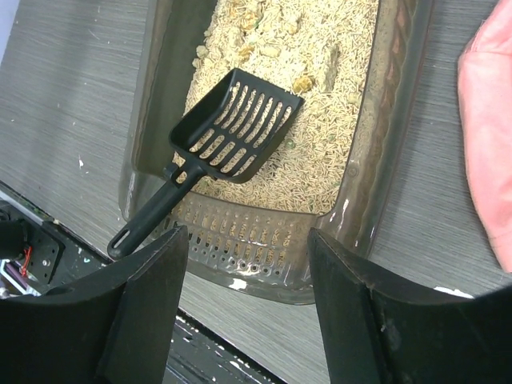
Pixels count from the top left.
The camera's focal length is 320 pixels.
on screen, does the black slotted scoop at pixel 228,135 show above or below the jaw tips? above
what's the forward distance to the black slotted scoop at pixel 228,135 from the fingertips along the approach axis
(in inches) approximately 7.2 in
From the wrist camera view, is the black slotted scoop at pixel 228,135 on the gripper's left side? yes
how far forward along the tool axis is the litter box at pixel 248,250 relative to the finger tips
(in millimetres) approximately 49 mm
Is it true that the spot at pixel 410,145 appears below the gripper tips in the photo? no
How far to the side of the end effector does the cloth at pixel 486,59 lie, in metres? 0.190 m to the right
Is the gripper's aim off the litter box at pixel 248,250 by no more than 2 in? no
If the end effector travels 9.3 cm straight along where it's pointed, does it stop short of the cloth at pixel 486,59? yes
